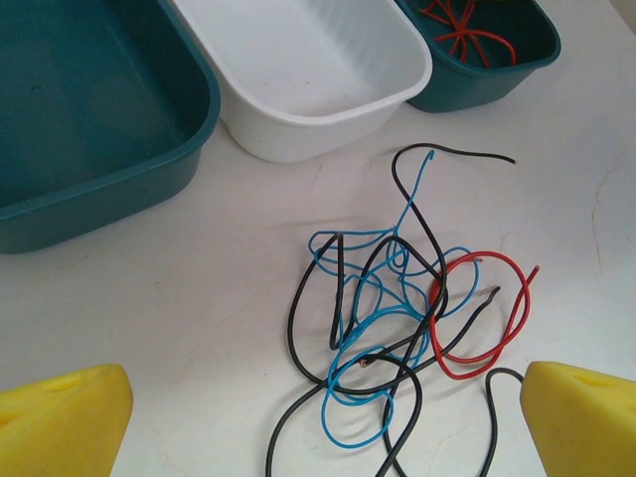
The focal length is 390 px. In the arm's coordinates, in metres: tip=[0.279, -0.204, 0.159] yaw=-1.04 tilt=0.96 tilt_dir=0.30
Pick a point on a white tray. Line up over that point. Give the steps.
White tray: at (314, 74)
Spot straight below the gripper: (243, 414)
Offset right in the image ≈ 0.036 m
Offset up in the image ≈ 0.267 m
Image right, in the arm's axes = (cos(yaw), sin(yaw)) = (cos(-1.04), sin(-1.04)) = (0.506, -0.862)
Image up, in the arm's axes = (-sin(yaw), cos(yaw)) = (0.862, 0.506)
Move = offset right × image right + offset up × image up = 0.036 × (0.506, -0.862) + 0.267 × (0.862, 0.506) = (0.248, 0.104) m
New position = tip + move = (0.279, -0.204) + (0.248, 0.104) = (0.527, -0.100) m
Length of the move = √(0.248² + 0.104²) = 0.269 m
Lined up before moving (within 0.02 m)? 0.269 ≥ 0.02, so no
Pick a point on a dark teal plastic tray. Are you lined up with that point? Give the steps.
Dark teal plastic tray: at (109, 89)
Spot straight below the gripper: (243, 414)
Offset right in the image ≈ -0.111 m
Offset up in the image ≈ 0.203 m
Image right, in the arm's axes = (cos(yaw), sin(yaw)) = (cos(-1.04), sin(-1.04)) = (0.506, -0.862)
Image up, in the arm's axes = (-sin(yaw), cos(yaw)) = (0.862, 0.506)
Move = offset right × image right + offset up × image up = -0.111 × (0.506, -0.862) + 0.203 × (0.862, 0.506) = (0.119, 0.198) m
New position = tip + move = (0.279, -0.204) + (0.119, 0.198) = (0.398, -0.006) m
Length of the move = √(0.119² + 0.198²) = 0.231 m
Lined up (within 0.02 m)? 0.231 ≥ 0.02, so no
